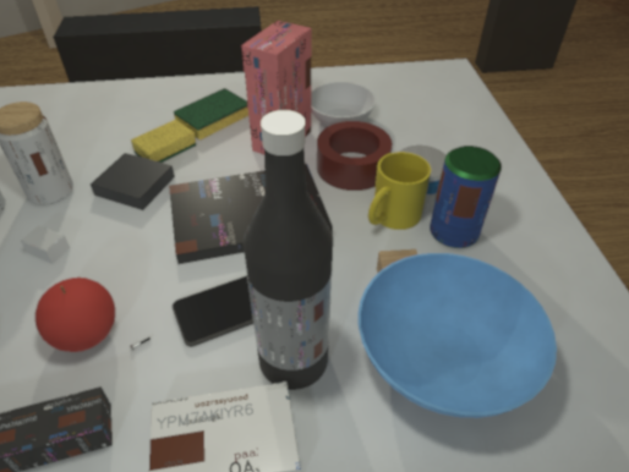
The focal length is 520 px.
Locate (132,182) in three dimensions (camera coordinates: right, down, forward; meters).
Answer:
(-0.262, -0.077, 0.741)

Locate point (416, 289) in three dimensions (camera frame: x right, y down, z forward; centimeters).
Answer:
(11.8, 6.2, 60.5)

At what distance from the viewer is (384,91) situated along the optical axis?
0.97 m

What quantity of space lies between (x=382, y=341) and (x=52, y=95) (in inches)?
30.82

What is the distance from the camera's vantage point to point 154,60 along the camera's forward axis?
2.09m

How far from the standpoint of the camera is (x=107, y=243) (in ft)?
2.25

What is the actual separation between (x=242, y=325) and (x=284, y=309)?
0.533 ft

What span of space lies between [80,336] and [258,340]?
189 mm

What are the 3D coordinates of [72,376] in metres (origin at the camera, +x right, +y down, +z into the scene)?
(-0.259, 0.150, 0.550)

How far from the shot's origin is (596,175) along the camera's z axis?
7.250 feet

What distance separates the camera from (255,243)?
41.1cm

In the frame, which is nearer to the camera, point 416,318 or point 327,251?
point 327,251

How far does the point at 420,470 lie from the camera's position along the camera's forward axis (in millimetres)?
486

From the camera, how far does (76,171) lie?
2.610 feet

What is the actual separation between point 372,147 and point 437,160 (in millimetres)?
103

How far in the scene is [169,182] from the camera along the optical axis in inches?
30.54

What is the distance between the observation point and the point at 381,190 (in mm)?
657

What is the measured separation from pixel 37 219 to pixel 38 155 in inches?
3.71

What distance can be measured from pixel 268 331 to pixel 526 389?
0.25 metres
